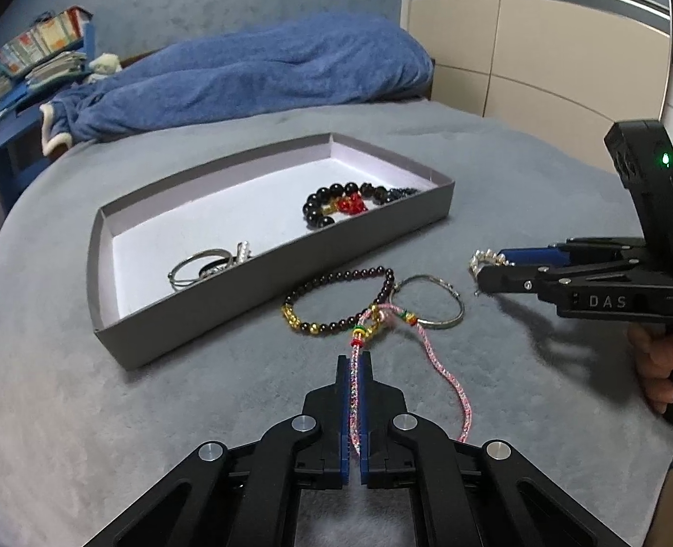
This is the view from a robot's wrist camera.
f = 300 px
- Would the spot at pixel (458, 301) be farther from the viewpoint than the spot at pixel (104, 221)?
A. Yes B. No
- B. No
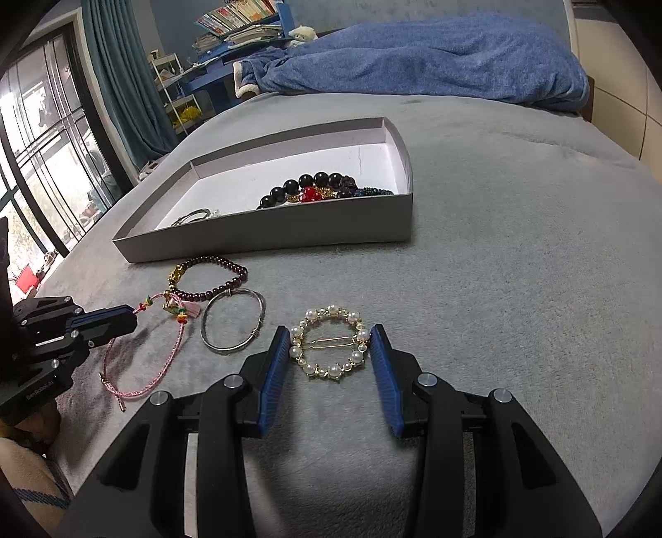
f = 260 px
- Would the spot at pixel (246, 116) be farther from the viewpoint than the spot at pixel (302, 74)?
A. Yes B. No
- B. No
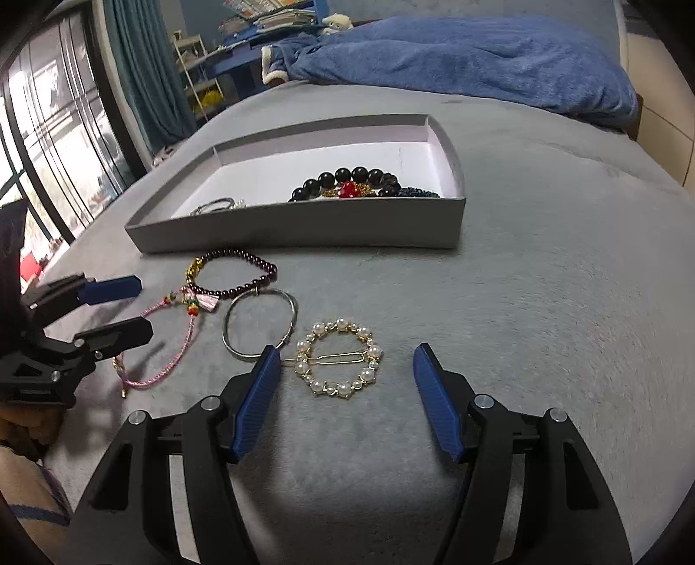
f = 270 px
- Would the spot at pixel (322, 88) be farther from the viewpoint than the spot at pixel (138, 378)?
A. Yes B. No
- A. Yes
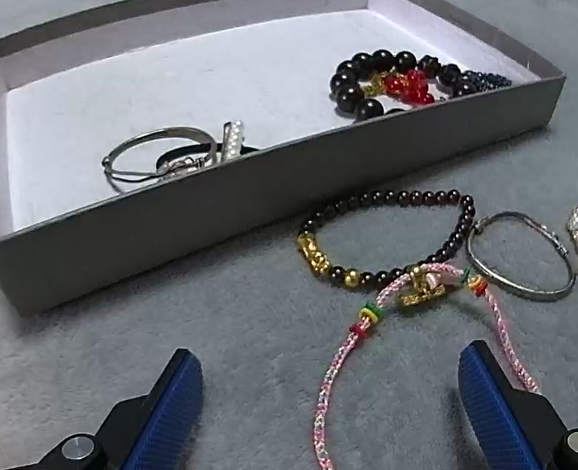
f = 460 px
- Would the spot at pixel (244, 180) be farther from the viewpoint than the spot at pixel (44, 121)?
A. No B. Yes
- A. No
